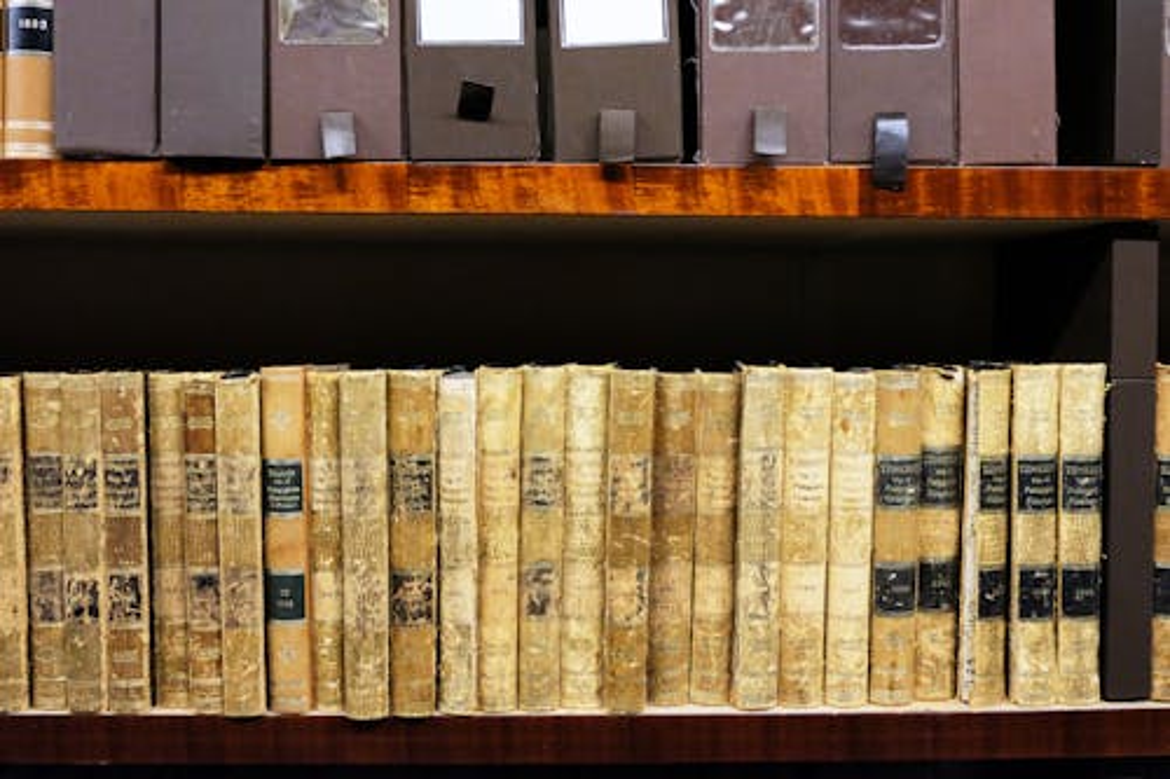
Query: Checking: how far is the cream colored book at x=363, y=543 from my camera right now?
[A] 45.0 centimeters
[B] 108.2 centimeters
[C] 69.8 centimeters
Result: [B]
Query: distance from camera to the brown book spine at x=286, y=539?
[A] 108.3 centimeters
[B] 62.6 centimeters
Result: [A]
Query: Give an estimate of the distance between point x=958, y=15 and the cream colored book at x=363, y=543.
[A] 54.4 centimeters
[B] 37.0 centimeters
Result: [A]
